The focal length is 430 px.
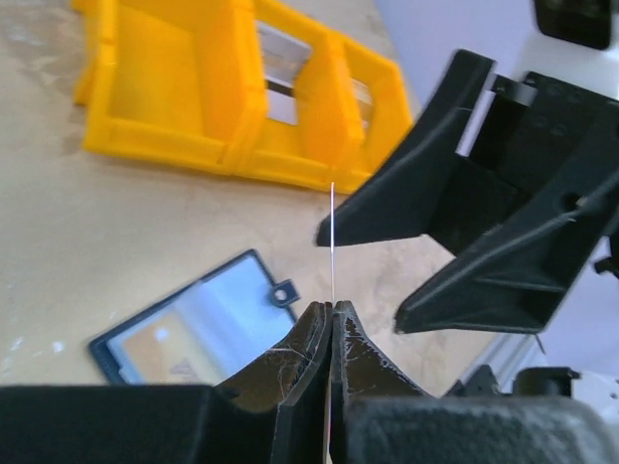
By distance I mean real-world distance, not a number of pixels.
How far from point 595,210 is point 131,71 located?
1.250 feet

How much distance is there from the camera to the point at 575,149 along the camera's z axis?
0.176 m

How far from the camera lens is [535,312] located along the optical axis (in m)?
0.184

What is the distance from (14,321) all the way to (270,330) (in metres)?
0.182

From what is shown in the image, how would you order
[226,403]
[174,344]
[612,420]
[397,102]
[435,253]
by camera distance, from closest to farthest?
[226,403] → [174,344] → [612,420] → [397,102] → [435,253]

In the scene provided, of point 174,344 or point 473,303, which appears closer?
point 473,303

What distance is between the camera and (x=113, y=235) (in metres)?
0.342

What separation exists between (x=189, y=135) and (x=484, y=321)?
10.84 inches

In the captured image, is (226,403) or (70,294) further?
(70,294)

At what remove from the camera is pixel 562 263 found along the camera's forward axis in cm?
17.3

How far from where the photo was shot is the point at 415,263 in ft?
1.900

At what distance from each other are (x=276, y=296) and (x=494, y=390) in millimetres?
381

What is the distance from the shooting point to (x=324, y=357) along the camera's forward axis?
0.094 m

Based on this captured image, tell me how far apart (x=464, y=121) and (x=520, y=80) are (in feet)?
0.112

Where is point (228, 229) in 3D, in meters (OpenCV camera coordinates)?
(-0.072, -0.002, 0.409)

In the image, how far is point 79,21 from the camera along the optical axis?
38.5cm

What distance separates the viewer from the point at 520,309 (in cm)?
18.8

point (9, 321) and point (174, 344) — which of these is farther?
point (174, 344)

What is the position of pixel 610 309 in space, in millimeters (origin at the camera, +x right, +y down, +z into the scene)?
(476, 123, 630)

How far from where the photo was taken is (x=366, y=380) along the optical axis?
0.078 metres

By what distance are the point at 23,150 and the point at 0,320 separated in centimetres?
11.9

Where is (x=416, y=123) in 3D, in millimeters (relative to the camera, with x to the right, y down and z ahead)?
(54, -55, 214)

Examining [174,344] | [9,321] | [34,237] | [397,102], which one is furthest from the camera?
[397,102]
